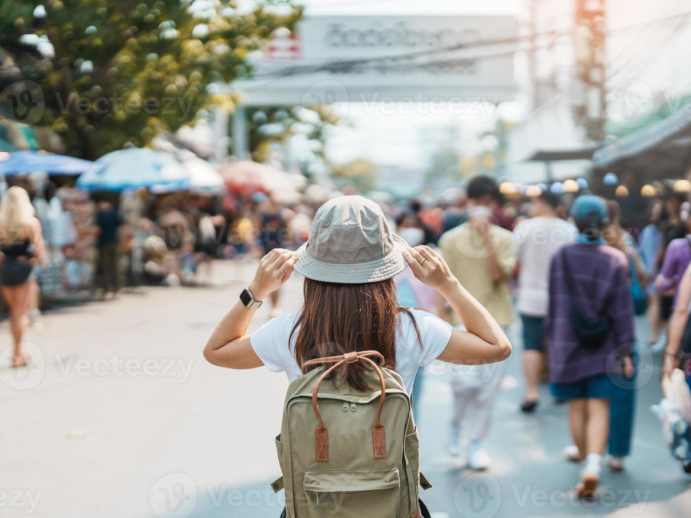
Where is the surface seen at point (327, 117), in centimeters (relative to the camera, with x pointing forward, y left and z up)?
(3680, 80, 641)

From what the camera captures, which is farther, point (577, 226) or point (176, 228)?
point (176, 228)

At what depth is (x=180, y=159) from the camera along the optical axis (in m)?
19.7

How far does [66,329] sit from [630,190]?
13.8 metres

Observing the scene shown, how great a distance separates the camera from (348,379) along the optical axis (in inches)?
84.8

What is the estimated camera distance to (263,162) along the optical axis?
117 feet

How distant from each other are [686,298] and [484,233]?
1.54 meters

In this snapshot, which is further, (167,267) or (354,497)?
(167,267)

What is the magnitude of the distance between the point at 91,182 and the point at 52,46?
2.50 metres

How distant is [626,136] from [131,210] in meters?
10.0

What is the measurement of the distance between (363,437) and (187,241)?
16.3m

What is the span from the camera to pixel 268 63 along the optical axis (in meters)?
28.4

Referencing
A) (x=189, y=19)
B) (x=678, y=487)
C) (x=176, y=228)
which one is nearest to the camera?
(x=678, y=487)

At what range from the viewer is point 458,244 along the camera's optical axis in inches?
220

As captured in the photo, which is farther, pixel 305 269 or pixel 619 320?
pixel 619 320

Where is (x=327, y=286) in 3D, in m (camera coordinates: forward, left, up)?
(2.29, 0.05, -0.08)

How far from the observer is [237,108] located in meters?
27.7

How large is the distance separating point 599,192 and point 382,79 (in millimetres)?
10464

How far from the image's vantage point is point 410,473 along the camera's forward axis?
2161mm

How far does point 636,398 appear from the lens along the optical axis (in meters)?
7.08

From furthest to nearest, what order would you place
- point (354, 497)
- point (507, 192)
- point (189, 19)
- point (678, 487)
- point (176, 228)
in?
1. point (507, 192)
2. point (176, 228)
3. point (189, 19)
4. point (678, 487)
5. point (354, 497)

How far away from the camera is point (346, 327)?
225cm

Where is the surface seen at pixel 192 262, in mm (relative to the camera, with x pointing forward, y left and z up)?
(18448, 3467, -77)
